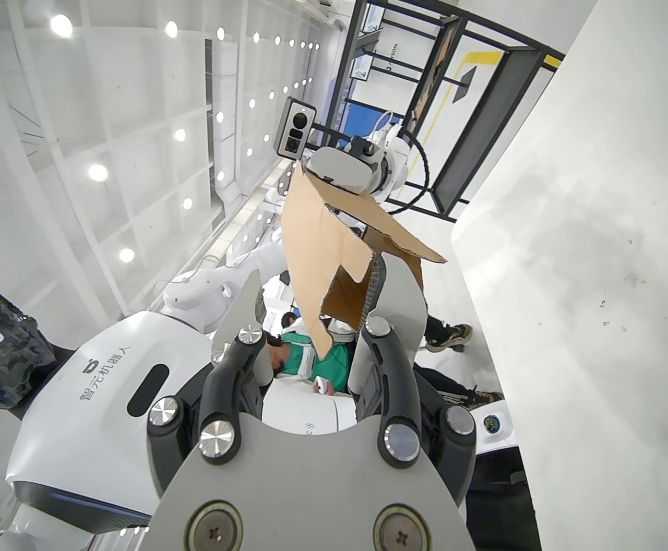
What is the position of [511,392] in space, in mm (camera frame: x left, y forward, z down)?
(-262, 308, 153)

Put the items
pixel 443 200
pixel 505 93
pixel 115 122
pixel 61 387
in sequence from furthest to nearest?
1. pixel 115 122
2. pixel 443 200
3. pixel 505 93
4. pixel 61 387

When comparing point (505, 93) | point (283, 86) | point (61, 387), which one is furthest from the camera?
point (283, 86)

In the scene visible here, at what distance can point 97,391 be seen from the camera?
0.969 feet

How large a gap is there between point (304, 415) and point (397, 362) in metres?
0.355

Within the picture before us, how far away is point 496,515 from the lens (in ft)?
1.883

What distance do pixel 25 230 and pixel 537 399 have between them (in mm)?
3690

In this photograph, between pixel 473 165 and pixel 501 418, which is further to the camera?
pixel 473 165

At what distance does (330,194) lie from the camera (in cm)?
19.8

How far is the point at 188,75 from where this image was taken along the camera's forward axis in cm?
368.1

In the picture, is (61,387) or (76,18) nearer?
(61,387)

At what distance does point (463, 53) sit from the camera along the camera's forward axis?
82.71 inches

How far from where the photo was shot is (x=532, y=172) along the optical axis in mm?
360

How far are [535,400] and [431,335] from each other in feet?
3.063

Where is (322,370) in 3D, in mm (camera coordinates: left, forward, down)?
(-47, 1261, 480)

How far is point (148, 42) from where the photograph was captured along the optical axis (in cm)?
295.0

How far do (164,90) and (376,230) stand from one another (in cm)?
464.4

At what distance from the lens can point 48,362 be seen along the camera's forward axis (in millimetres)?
369

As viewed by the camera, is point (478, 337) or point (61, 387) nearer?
point (61, 387)

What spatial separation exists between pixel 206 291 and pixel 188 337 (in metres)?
0.133

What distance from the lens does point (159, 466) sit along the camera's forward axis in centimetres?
6.1

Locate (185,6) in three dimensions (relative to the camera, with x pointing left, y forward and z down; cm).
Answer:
(172.8, 319.1, -376.4)

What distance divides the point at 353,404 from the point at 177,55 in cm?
487.0
